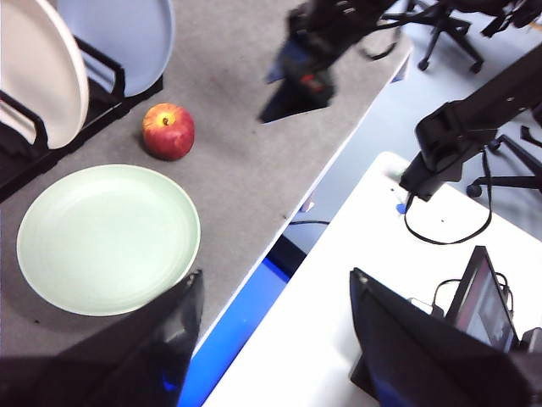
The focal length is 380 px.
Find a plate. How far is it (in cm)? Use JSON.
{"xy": [107, 237], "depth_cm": 47.7}
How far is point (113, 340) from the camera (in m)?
0.085
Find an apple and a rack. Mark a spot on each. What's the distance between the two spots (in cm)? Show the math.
Apple: pixel (168, 123), depth: about 52.0 cm
Rack: pixel (25, 160), depth: about 49.8 cm
Offset in the image plane: about 18.5 cm
Depth offset = 52.0 - 49.8 = 2.2 cm
Straight-line distance = sqrt(offset in the image plane^2 + depth offset^2) = sqrt(18.5^2 + 2.2^2) = 18.6 cm
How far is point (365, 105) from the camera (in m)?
0.732
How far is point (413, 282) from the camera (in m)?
0.546
